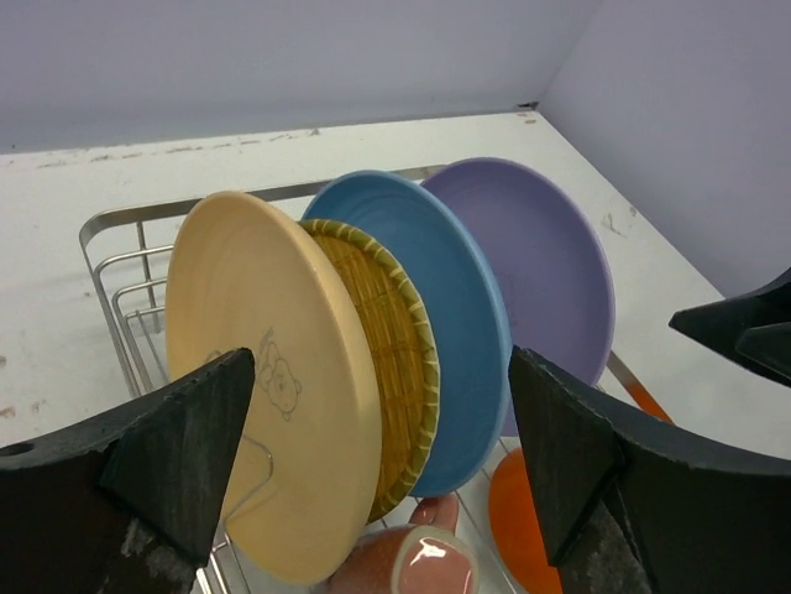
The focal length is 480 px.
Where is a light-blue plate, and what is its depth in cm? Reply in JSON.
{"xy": [435, 248], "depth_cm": 26.5}
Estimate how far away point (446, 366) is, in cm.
26.4
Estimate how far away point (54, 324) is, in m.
0.34
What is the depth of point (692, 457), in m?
0.07
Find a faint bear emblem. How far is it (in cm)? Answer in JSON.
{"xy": [278, 383], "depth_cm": 25.5}
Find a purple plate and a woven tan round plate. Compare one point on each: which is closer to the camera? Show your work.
Purple plate: pixel (537, 240), depth: about 32.2 cm
Woven tan round plate: pixel (386, 297), depth: about 25.4 cm
Comparison: 25.4 < 32.2
Closer to the camera: woven tan round plate
